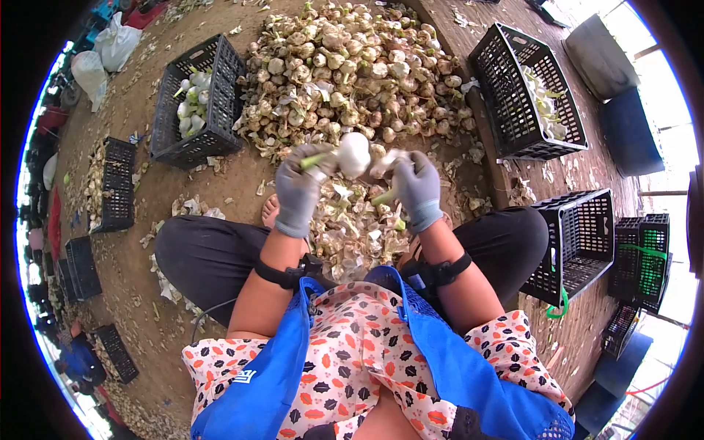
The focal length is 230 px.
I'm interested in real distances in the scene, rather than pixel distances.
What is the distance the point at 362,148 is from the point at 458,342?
0.887 ft

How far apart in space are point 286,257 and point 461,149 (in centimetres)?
73.1

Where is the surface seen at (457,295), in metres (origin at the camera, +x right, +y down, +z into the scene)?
(0.152, 0.118, 0.327)

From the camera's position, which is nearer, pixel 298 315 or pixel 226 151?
pixel 298 315

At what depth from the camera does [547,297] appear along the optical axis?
0.488 m

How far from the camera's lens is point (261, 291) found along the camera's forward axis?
1.002 feet

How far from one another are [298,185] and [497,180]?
68.4cm

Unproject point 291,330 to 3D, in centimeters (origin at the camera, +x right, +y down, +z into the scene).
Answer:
(-7.5, 11.7, 21.4)

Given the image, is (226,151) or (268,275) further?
(226,151)

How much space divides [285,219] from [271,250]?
55mm

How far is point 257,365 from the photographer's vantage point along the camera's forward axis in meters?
0.166

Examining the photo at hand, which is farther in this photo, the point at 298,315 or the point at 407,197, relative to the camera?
the point at 407,197

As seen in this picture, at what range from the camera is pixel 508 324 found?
0.810 feet

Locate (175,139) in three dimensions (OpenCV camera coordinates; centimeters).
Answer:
(-73.8, -32.8, 61.8)

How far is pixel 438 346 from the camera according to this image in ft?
0.621

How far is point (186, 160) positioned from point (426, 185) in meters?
0.865

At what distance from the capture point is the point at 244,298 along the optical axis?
0.302 m

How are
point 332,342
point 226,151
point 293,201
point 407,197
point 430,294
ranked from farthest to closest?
1. point 226,151
2. point 430,294
3. point 407,197
4. point 293,201
5. point 332,342

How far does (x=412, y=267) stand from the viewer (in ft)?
1.185

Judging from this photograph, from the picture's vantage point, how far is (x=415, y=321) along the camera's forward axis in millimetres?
215

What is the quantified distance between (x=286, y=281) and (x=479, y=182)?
2.495 ft

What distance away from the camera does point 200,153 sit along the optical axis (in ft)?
2.122

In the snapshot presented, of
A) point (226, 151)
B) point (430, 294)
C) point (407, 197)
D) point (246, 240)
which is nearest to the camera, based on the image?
point (407, 197)
